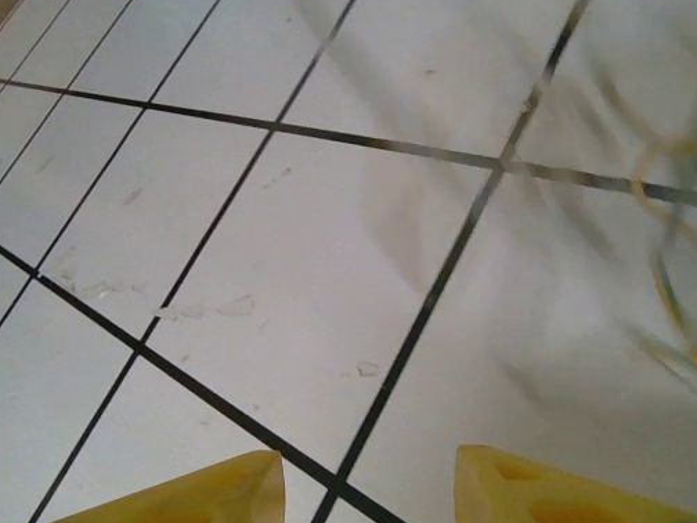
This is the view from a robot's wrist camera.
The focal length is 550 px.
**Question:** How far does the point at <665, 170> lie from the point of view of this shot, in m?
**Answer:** about 0.134 metres

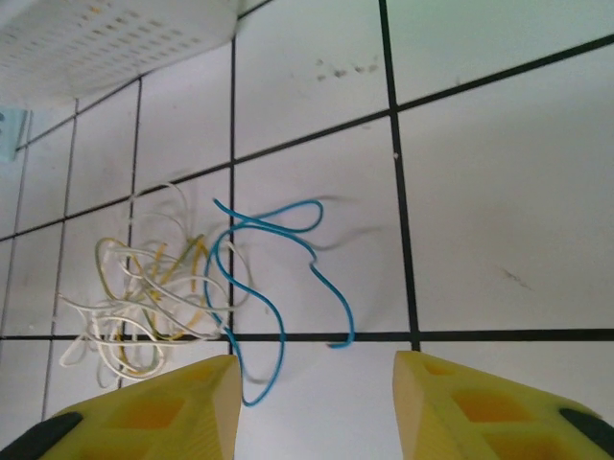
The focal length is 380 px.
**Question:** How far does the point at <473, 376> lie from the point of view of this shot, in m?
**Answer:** about 0.075 metres

